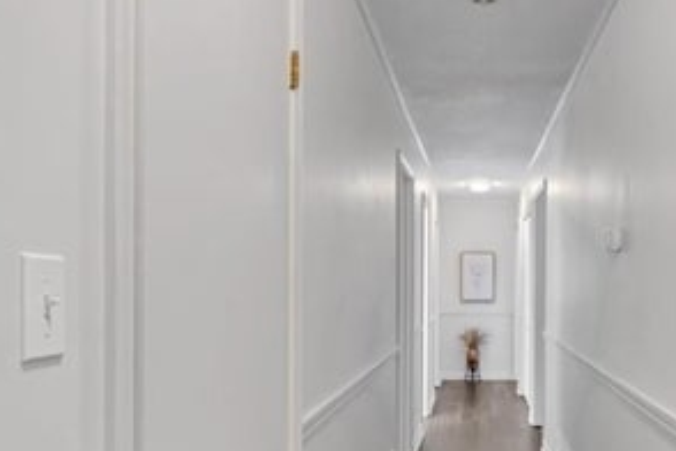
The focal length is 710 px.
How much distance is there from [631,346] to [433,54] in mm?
1863

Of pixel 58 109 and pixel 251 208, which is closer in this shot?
pixel 58 109

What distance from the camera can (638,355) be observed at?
2.14 metres

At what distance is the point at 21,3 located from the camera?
33.7 inches

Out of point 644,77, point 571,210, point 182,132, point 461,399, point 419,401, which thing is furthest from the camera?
point 461,399

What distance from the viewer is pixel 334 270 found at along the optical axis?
2300 millimetres

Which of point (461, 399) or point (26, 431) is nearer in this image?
point (26, 431)

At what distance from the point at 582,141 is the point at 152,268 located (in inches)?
110

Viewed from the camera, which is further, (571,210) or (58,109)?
(571,210)

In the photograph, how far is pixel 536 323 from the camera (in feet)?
19.1

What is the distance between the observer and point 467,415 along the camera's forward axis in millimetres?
6376

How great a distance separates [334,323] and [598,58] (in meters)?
1.67

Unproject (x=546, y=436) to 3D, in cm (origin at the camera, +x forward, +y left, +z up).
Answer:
(480, -148, -150)

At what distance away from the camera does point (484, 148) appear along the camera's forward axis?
572cm

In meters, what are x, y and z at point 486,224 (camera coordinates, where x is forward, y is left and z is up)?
(8.66, -1.85, 0.01)

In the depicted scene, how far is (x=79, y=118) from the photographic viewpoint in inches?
37.7

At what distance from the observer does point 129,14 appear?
1.05 m

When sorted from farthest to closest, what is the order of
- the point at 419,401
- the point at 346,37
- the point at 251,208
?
the point at 419,401 → the point at 346,37 → the point at 251,208

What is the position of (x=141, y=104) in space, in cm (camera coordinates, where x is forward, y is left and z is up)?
(108, 26, 16)

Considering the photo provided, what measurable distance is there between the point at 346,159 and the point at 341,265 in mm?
376

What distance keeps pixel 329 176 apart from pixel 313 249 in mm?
325

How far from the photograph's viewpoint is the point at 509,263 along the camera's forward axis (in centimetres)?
859

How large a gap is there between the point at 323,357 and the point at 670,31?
134 centimetres
